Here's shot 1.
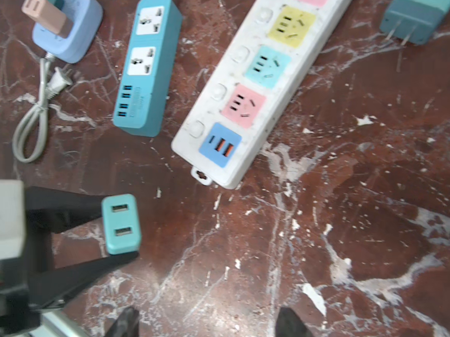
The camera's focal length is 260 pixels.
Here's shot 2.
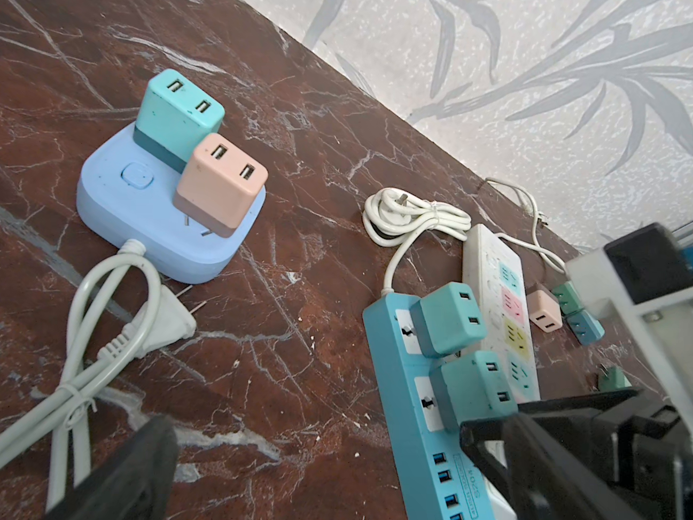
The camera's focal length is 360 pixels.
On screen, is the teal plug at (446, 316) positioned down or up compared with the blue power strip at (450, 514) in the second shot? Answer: up
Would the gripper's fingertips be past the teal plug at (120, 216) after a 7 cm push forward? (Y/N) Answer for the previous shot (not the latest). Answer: N
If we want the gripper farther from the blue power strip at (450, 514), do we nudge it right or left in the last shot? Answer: left
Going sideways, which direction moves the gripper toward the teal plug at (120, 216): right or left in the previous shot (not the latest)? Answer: left
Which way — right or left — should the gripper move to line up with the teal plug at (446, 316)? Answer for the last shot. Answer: right
